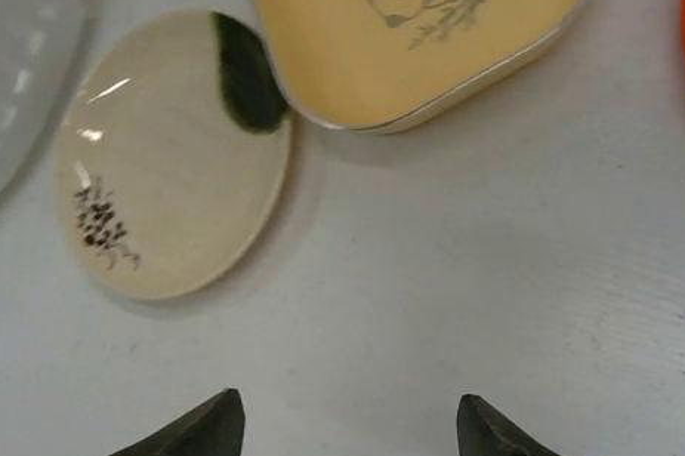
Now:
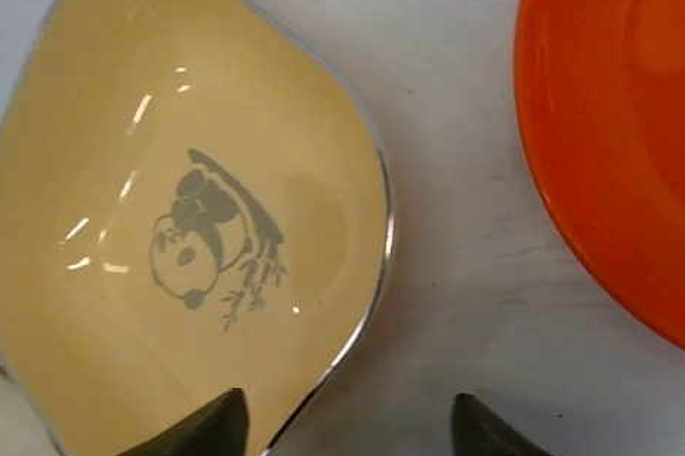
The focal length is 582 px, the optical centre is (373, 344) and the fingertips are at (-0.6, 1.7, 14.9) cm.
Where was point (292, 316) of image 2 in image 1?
[465, 53]
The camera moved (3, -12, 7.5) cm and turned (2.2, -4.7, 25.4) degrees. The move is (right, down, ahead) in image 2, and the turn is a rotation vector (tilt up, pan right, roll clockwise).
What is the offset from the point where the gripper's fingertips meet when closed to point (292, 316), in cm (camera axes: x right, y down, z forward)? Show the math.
Same point in image 1: (465, 53)
Lens distortion: small
Corrected for the turn = (465, 53) rotated by (-2.2, 4.7, -25.4) degrees = (382, 56)
Disparity in y = 56 - 316 = -260 px
Pixels from centre = 56 - 344 = -288 px
Depth = (focal length * move down - pixels from centre * move ahead) / disparity = (582 * (-12) - (-288) * 7.5) / (-260) = (-6984 - (-2160)) / (-260) = -4824 / (-260) = 18.6 cm
Right of the camera = (x - centre x) * depth / focal length = (292 - 373) * 18.6 / 582 = -2.6 cm
Down from the camera = (y - centre y) * depth / focal length = (316 - 344) * 18.6 / 582 = -0.9 cm
Offset = (right, down, depth) - fingertips = (-2.6, -0.9, 18.6) - (-0.6, 1.7, 14.9) = (-2.0, -2.6, 3.7) cm
Would closing now pinch that exact spot? no
